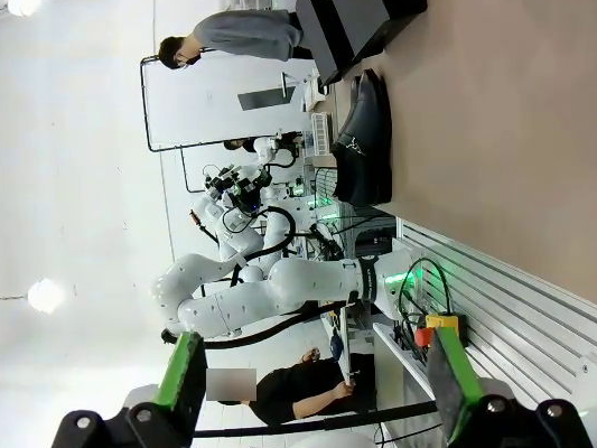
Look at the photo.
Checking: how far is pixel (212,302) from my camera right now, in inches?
Pixel (212,302) sits about 41.3 in away.

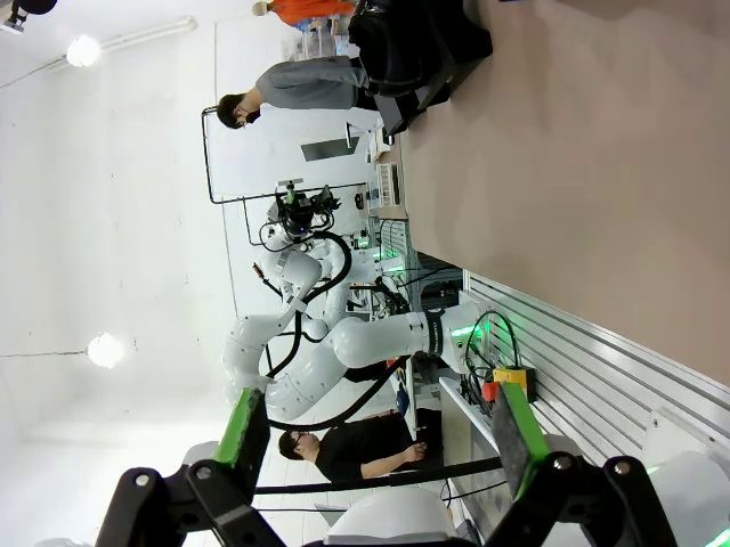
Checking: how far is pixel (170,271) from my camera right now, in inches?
Pixel (170,271) sits about 189.0 in away.

